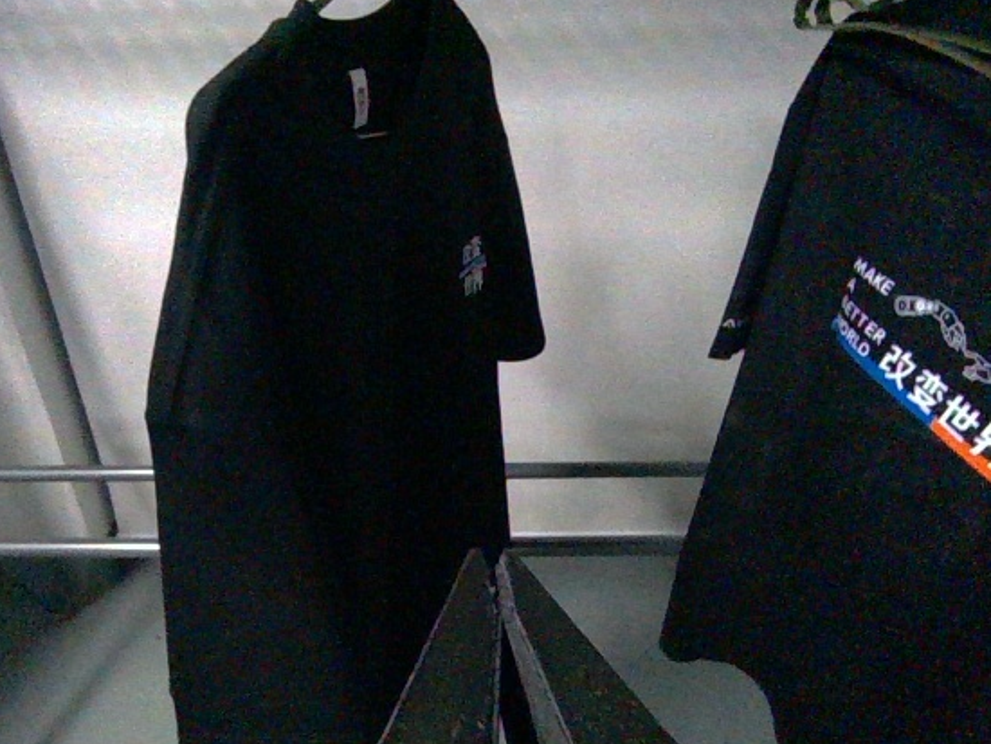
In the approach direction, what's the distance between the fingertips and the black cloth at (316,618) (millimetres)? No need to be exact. Approximately 176 millimeters.
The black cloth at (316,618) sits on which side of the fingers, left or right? Left.
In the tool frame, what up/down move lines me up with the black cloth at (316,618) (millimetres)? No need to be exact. 196 millimeters down.
